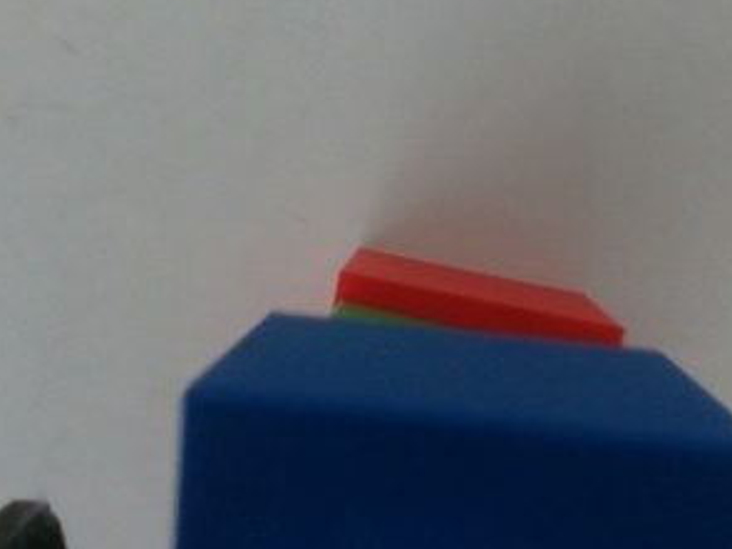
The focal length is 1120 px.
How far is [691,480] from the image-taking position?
0.128 m

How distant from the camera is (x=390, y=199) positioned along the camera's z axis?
0.789ft

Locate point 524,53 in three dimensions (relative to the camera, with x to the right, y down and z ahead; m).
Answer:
(0.033, -0.046, 0.237)

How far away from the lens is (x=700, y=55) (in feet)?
0.775

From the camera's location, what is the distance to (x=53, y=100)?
0.241m

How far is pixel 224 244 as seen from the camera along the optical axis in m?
0.242

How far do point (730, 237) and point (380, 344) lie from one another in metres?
0.110

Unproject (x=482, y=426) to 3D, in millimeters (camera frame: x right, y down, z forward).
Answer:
(13, 16, 121)

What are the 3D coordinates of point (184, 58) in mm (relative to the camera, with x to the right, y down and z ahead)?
(-39, -46, 240)

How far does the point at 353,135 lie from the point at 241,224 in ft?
0.101

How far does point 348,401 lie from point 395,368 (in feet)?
0.074

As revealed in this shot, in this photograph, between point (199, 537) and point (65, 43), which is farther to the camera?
point (65, 43)

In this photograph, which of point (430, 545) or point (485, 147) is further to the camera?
point (485, 147)

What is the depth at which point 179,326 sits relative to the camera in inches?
9.61

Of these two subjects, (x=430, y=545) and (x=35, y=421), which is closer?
(x=430, y=545)

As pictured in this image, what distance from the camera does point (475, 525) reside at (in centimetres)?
12.0

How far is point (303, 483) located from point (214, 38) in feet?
0.470

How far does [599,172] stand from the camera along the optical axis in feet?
0.783

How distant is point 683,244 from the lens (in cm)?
23.9

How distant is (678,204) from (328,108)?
7.6 centimetres
